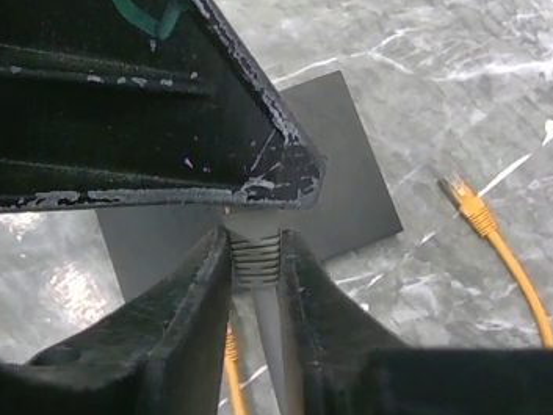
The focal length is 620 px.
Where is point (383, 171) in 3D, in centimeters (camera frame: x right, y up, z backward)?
(6.4, 2.2, -37.3)

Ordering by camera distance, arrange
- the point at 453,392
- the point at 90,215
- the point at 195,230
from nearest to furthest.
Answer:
the point at 453,392, the point at 195,230, the point at 90,215

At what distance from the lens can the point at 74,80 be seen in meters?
0.106

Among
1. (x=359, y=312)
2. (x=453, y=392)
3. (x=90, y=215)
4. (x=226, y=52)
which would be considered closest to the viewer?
(x=453, y=392)

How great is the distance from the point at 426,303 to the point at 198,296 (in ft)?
0.940

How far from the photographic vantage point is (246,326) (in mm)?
364

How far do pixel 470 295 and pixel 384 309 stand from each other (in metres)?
0.052

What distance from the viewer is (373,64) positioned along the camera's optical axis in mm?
379

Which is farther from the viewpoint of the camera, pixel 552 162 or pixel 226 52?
pixel 552 162

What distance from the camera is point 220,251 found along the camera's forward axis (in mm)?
132

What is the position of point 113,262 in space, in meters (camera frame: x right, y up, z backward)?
(-0.090, -0.030, -0.343)

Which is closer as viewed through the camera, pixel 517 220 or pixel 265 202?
pixel 265 202

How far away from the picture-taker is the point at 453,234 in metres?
0.370

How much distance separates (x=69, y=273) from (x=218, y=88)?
0.277 metres

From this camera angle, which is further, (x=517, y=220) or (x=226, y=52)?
(x=517, y=220)

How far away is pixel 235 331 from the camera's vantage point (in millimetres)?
364

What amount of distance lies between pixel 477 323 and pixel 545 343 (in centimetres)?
4.1

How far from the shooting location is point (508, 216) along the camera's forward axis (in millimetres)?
371

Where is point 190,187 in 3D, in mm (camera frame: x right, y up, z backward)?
(-18, 4, -127)

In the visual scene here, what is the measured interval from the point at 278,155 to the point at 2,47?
2.24 inches

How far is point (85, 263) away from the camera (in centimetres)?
36.8

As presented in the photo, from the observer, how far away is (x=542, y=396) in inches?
1.31

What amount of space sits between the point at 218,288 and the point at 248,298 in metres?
0.253
